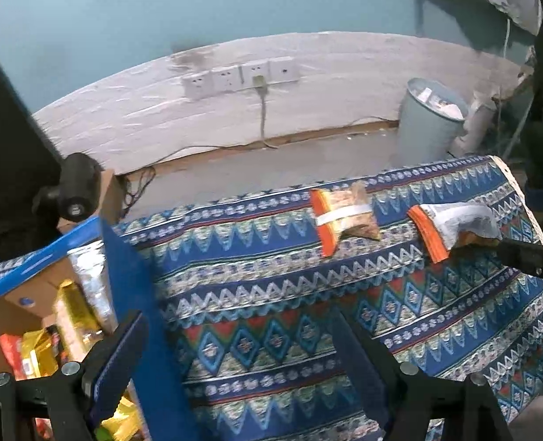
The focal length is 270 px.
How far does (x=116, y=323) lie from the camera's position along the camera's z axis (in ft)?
0.550

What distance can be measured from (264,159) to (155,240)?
25.97 inches

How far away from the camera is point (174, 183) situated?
35.17 inches

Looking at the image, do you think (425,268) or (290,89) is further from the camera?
(290,89)

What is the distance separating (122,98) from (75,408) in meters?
0.838

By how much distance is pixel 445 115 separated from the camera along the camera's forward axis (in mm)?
652

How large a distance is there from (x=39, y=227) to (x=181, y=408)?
74.3cm

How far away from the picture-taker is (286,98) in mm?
821

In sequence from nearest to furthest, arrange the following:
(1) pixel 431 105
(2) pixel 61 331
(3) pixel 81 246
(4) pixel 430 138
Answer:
(2) pixel 61 331 < (3) pixel 81 246 < (1) pixel 431 105 < (4) pixel 430 138

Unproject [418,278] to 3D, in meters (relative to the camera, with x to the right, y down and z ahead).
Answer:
(0.195, 0.071, 0.311)

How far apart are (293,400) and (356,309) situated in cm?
12.5

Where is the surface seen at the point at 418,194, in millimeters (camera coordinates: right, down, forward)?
(222, -41, 363)

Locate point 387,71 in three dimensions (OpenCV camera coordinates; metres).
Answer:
(0.418, -0.523, 0.784)

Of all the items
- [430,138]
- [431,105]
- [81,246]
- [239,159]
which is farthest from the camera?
[239,159]

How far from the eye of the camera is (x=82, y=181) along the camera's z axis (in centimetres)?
68.1

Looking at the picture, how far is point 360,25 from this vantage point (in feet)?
2.079

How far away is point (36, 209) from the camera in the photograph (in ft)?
1.891

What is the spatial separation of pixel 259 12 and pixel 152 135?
0.516 meters

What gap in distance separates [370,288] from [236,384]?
0.620 feet

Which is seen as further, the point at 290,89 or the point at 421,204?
the point at 290,89

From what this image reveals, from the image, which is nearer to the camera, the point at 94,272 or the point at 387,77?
the point at 94,272

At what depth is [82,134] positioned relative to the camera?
2.275 feet

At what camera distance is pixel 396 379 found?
2.60 inches
